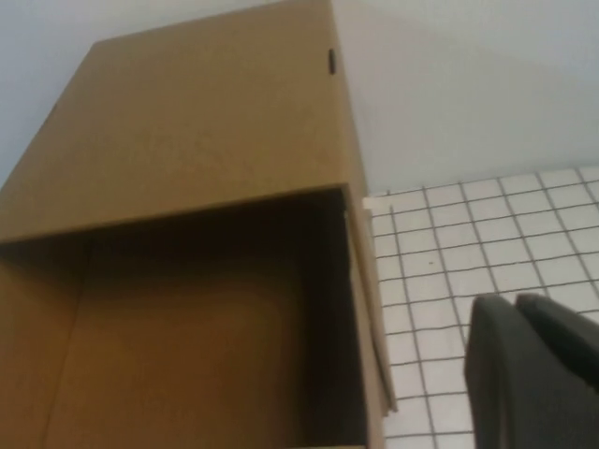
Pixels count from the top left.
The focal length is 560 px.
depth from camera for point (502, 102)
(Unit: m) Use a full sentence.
From the viewpoint of this photo, point (502, 102) is 0.702 m away.
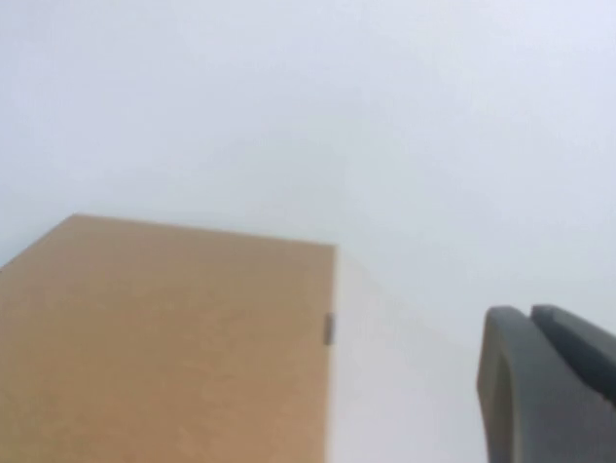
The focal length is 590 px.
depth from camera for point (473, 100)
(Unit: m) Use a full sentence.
From the viewpoint of this photo, point (473, 100) is 0.540 m away.
